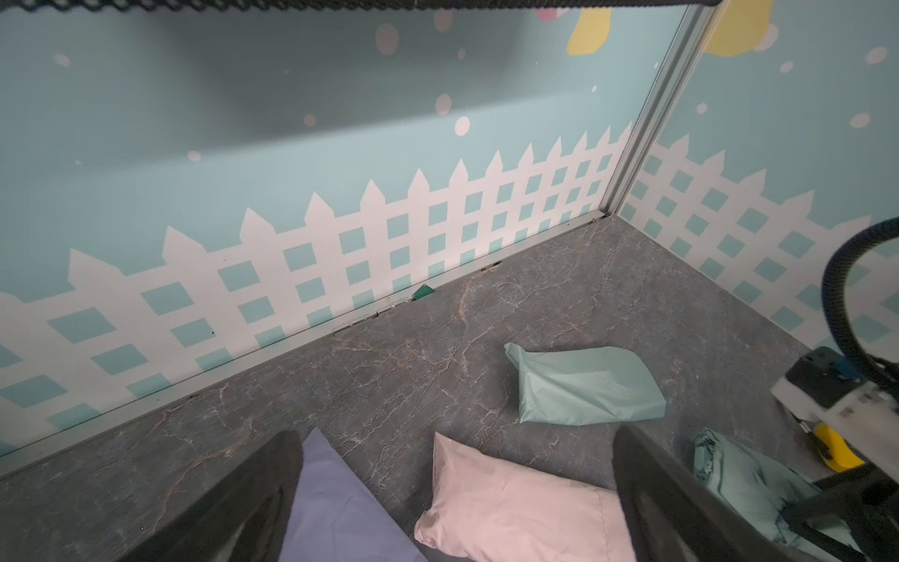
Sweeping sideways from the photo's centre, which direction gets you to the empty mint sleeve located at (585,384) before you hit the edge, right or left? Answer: right
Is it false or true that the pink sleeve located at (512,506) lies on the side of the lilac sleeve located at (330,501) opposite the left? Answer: true
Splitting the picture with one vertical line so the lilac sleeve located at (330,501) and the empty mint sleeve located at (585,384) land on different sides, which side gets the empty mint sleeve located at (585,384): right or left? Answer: right
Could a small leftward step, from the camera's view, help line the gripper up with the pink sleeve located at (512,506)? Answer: no
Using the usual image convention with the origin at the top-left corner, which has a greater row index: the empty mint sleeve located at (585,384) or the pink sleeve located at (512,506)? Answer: the pink sleeve
